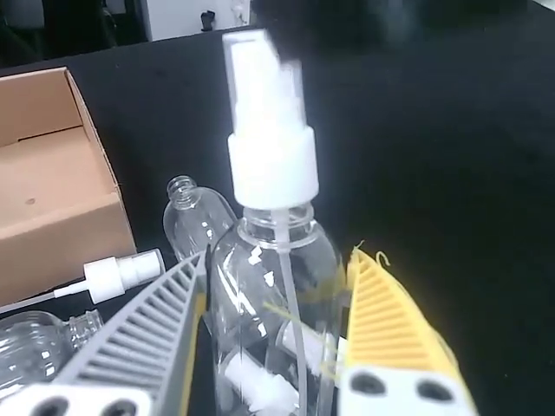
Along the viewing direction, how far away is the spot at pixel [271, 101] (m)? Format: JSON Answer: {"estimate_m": 0.096}
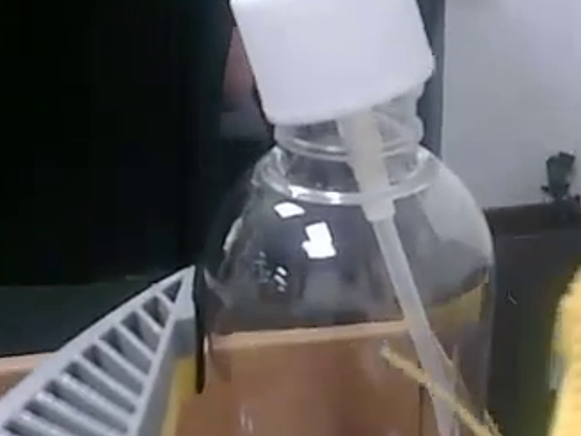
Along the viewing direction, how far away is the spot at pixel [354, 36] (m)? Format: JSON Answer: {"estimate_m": 0.100}
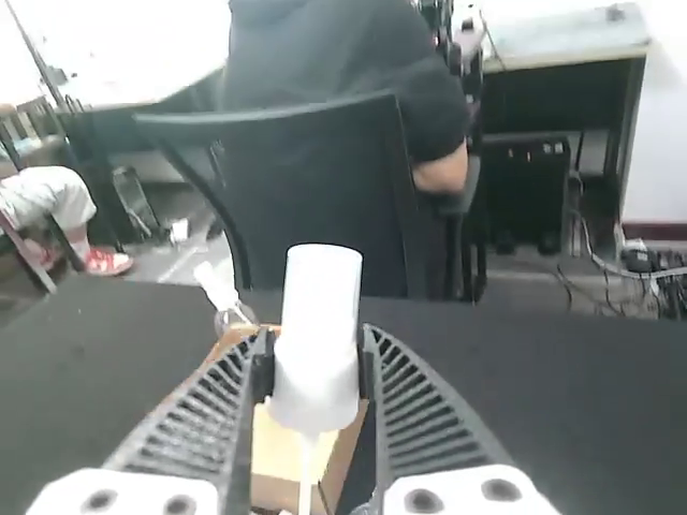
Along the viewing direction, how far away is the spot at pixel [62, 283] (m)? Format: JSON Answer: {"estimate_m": 0.664}
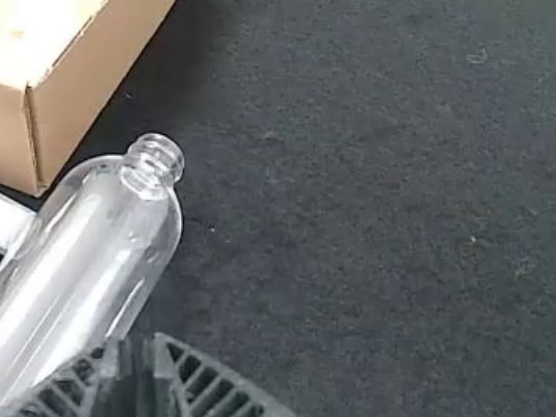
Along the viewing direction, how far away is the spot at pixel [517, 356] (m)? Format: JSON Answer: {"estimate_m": 0.278}
